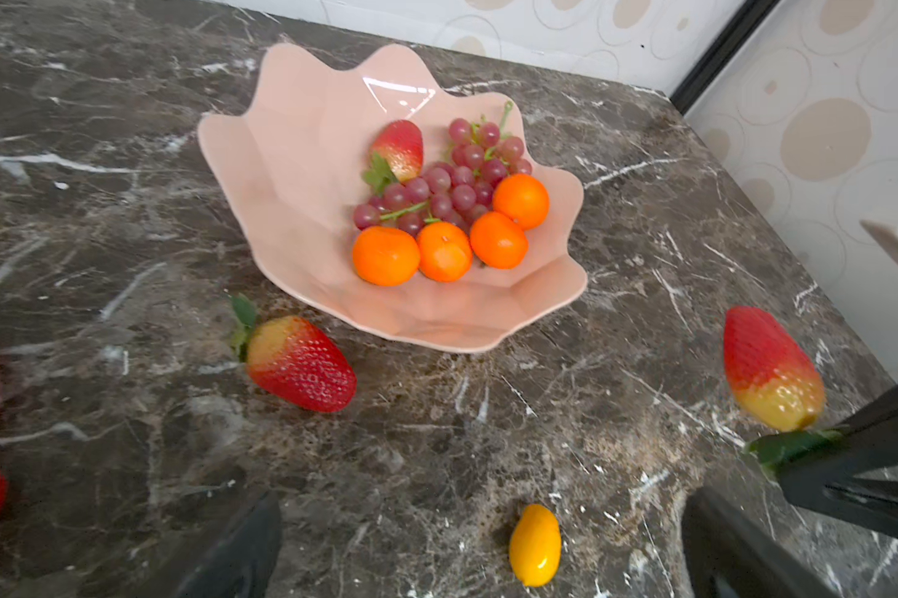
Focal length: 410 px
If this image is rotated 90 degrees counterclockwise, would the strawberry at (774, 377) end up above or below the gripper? above
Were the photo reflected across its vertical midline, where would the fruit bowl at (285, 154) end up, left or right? right
